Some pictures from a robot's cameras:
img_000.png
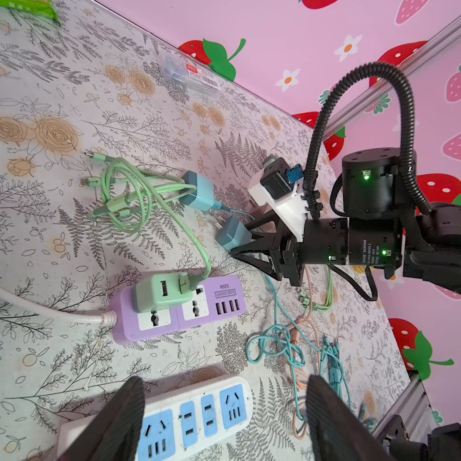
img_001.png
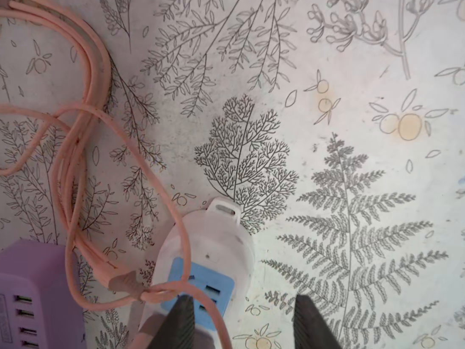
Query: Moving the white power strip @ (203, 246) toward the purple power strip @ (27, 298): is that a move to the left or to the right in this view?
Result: left
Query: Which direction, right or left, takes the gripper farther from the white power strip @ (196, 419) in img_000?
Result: right
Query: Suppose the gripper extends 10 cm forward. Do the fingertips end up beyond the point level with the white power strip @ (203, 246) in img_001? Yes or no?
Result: Yes
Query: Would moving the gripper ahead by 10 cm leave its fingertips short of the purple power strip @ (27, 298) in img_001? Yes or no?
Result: No
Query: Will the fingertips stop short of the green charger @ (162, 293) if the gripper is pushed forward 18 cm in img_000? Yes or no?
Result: No
